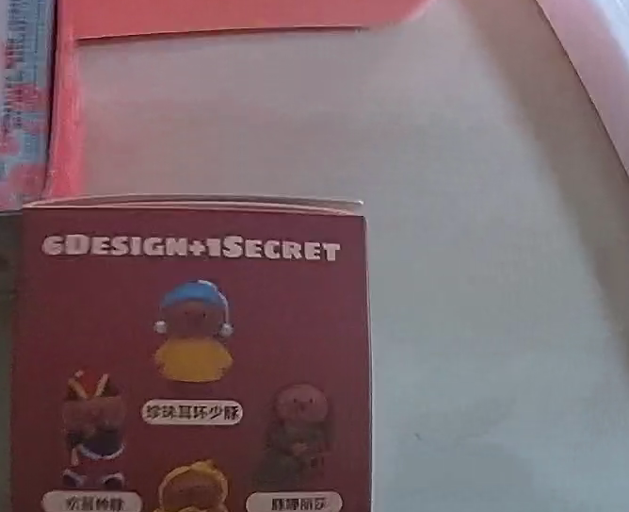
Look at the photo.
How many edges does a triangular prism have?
A triangular prism has nine edges.

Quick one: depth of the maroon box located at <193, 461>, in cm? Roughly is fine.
That's 11cm.

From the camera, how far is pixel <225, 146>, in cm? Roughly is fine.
21cm.

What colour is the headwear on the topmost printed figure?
Blue and white

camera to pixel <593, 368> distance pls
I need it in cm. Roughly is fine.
Roughly 22cm.

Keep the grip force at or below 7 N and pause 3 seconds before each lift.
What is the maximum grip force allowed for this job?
7 N

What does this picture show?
A maroon box printed with small cartoon figures and pale lettering sits on a light surface, with a pinkish-red item and part of a blue patterned item near the left side.

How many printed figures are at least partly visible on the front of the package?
Four printed figures are at least partly visible.

